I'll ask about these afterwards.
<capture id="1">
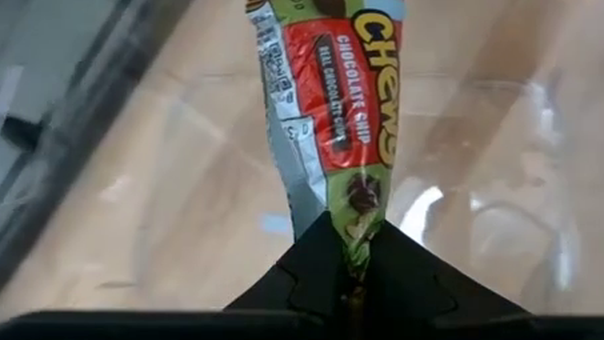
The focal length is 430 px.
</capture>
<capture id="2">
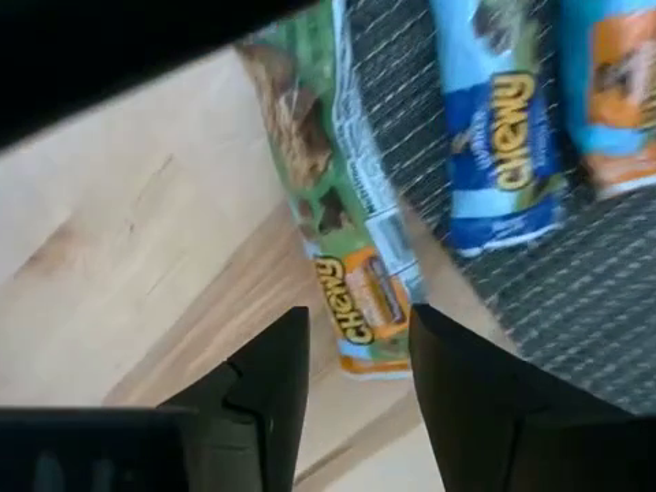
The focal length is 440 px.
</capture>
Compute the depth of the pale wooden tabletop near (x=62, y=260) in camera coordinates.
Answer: 168 millimetres.
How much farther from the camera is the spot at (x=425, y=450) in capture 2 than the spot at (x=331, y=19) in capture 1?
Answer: 86 millimetres.
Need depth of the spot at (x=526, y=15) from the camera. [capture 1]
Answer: 209 millimetres.
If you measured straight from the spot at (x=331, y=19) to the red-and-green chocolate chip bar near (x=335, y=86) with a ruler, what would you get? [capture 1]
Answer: 16 millimetres.
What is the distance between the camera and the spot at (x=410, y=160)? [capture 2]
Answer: 156 millimetres.
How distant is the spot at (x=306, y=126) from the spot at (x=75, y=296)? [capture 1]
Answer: 260 millimetres.
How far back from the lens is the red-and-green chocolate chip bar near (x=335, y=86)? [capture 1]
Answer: 93 millimetres.
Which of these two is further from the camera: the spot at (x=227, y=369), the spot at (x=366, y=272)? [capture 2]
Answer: The spot at (x=366, y=272).
